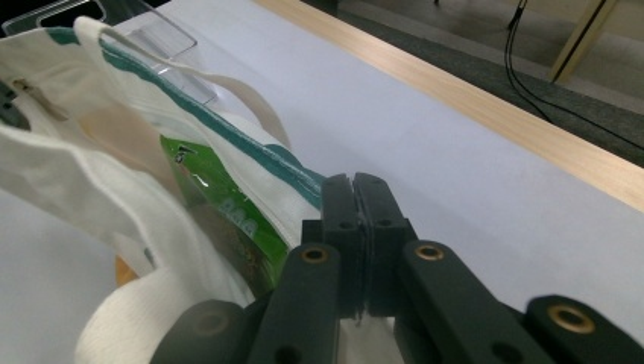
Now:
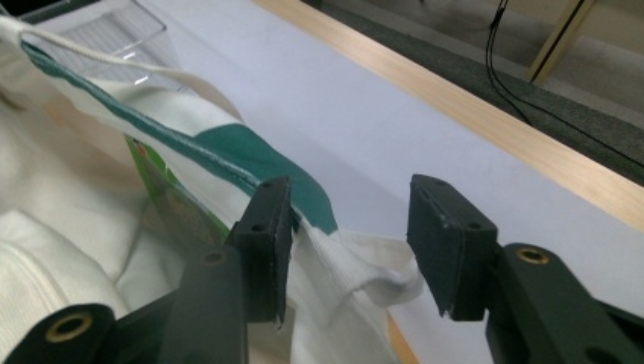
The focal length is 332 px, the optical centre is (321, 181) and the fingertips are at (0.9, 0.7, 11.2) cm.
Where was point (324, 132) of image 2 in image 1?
[352, 138]
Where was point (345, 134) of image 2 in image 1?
[372, 139]
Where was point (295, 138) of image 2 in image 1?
[325, 144]
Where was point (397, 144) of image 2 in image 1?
[424, 149]
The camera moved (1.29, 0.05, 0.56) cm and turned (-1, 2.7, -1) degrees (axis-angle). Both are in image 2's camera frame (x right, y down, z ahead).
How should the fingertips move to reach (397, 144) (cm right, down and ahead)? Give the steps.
Match in image 1: (424, 149)
Lens distortion: small
With the camera's turn undone = (424, 149) rotated by (1, -2.7, 1) degrees = (408, 145)
Parallax in x = 408 - 397 = 11 px
Pixels from centre = 408 - 321 = 87 px
Depth = (focal length · move right - pixels from centre · move ahead) / parallax = (332 · 1.29 - 87 · 0.56) / 11 = (428.28 - 48.72) / 11 = 379.56 / 11 = 34.5 cm
Right of the camera = (x - centre x) · depth / focal length = (397 - 321) · 34.5 / 332 = 7.9 cm
Down from the camera = (y - centre y) · depth / focal length = (144 - 181) · 34.5 / 332 = -3.8 cm
Offset = (right, down, depth) - fingertips = (7.9, -3.8, 34.5) - (0.9, 0.7, 11.2) = (7.0, -4.5, 23.3) cm
Would the fingertips close on that exact spot? no
